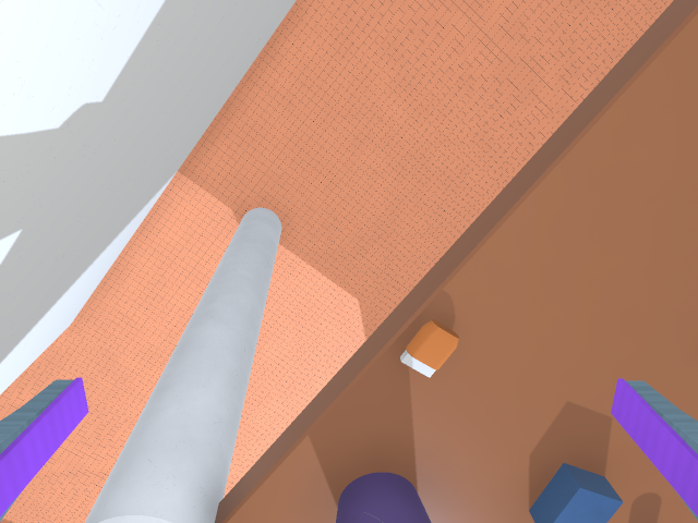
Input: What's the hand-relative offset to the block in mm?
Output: right: 151mm, down: 195mm, forward: 173mm
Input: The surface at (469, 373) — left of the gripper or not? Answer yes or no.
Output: no
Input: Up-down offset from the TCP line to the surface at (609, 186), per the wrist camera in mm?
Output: up: 11mm
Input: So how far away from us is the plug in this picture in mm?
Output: 289mm
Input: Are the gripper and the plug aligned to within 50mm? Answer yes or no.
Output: no
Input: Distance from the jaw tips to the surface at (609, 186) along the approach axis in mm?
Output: 187mm
